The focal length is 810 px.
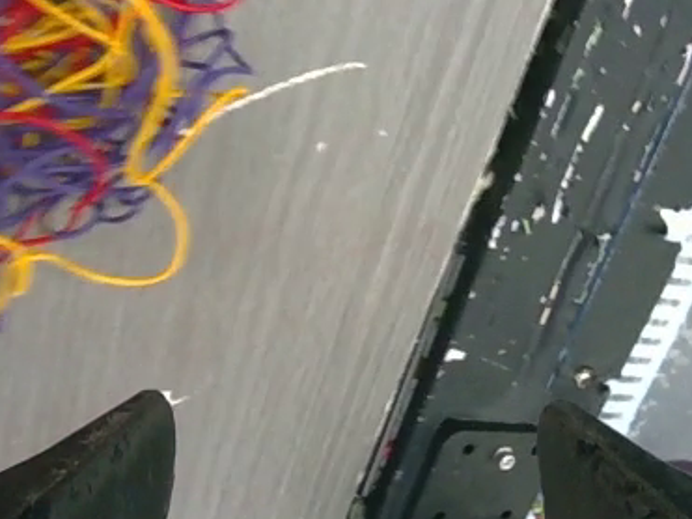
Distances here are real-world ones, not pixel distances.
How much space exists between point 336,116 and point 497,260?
0.10 metres

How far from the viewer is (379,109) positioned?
28.6 cm

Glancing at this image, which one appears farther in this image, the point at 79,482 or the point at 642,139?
the point at 642,139

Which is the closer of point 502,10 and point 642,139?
point 502,10

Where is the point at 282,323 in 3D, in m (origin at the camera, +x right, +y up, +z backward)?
(-0.024, -0.025, -0.310)

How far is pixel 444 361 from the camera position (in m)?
0.35

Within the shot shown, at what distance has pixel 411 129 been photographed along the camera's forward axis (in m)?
0.29

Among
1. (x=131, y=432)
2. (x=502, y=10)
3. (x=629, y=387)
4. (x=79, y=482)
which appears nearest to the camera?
(x=79, y=482)

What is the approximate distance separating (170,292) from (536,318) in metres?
0.16

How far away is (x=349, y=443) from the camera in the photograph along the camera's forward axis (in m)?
0.35

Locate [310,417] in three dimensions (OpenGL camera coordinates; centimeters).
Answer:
(-1.5, -6.6, -33.5)

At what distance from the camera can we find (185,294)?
289 millimetres

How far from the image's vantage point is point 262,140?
274mm

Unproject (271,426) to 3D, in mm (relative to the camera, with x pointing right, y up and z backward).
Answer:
(-31, -69, -331)

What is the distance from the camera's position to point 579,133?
0.32 metres

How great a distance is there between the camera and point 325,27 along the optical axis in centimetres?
26.6

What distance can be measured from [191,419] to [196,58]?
5.47 inches

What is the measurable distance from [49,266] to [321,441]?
0.14m

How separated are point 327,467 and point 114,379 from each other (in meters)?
0.11

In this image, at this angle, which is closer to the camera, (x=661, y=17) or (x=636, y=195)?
(x=661, y=17)

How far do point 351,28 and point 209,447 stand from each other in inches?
6.70

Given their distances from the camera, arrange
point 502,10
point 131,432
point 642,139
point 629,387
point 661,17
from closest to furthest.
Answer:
point 131,432
point 502,10
point 661,17
point 642,139
point 629,387

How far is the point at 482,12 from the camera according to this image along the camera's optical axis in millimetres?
284
